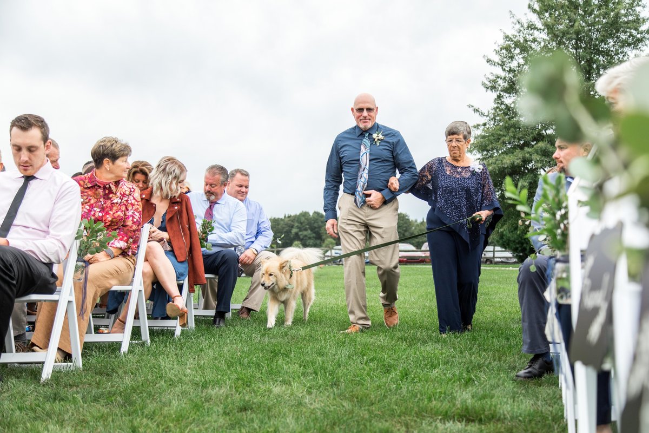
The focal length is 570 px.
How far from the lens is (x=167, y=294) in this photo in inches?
237

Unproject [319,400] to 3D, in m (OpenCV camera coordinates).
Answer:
(-0.03, 1.02, 3.19)

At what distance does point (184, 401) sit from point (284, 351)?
153cm

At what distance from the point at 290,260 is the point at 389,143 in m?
2.03

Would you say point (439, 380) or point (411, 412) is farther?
point (439, 380)

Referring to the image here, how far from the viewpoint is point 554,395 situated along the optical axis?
322 centimetres

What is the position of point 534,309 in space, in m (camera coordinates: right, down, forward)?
(1.30, 0.58, 3.54)

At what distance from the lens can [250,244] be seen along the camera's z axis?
7848 millimetres

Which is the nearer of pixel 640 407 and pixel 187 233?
pixel 640 407

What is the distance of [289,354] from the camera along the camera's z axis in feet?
14.9

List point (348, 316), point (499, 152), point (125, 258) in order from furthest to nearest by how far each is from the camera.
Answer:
point (499, 152)
point (348, 316)
point (125, 258)

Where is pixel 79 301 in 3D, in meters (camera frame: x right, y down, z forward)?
(-1.89, 0.66, 4.43)

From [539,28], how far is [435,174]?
26.2 m

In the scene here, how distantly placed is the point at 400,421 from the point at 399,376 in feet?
2.93

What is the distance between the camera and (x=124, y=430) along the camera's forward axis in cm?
271

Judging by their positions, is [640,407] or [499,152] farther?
[499,152]

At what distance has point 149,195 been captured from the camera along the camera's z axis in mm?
6070

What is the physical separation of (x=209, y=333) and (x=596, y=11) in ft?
90.5

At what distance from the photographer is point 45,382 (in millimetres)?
3652

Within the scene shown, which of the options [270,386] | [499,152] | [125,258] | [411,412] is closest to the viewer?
[411,412]

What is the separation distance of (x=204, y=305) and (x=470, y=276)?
11.8 feet

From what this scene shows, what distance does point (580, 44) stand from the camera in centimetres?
2706

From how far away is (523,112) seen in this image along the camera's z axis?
77 cm
